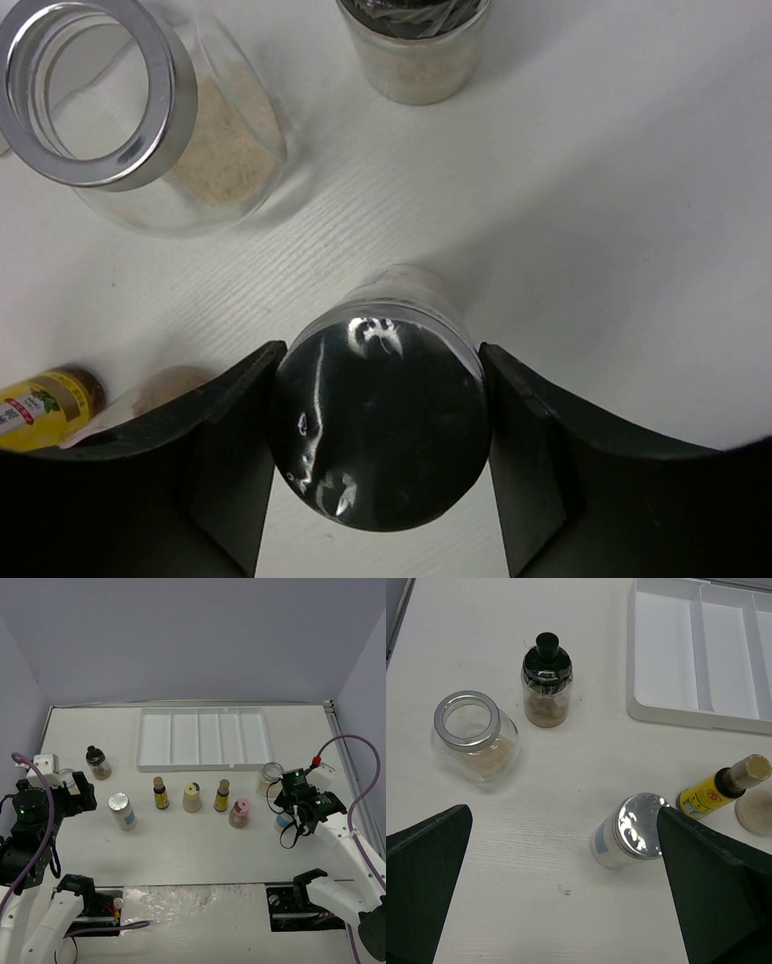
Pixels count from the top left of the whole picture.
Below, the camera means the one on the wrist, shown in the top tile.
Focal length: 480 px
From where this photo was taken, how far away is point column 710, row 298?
24.6 centimeters
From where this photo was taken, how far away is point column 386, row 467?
11.0 centimeters
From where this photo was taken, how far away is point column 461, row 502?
27.1 centimeters
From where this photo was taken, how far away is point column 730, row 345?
24.8 centimeters
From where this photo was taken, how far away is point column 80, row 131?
26.5 centimeters
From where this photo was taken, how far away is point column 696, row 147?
23.9 centimeters
